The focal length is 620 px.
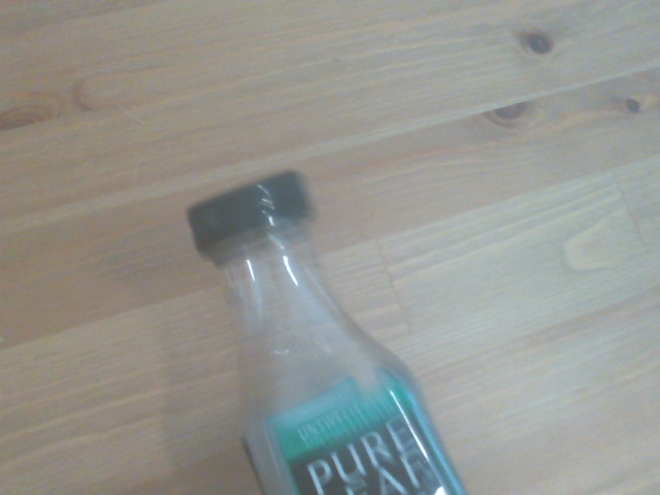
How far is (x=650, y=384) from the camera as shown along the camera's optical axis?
30.9 centimetres

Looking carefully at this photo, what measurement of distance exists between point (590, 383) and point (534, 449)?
43 mm

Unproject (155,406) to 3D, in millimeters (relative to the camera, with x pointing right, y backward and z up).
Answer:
(-73, -268, -65)

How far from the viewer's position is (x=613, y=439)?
0.30 metres

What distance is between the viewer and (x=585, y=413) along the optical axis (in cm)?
30.0

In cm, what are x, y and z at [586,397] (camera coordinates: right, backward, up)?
(12.4, -30.2, -6.9)

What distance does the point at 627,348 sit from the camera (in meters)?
0.31

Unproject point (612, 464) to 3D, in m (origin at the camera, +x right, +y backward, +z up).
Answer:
(0.134, -0.297, -0.099)

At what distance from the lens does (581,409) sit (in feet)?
0.99

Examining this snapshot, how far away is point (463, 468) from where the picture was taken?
0.935ft

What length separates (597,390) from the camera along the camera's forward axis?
0.30m

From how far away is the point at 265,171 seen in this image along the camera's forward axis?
0.30 metres

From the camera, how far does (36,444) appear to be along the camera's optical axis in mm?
257

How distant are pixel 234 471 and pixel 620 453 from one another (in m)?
0.18
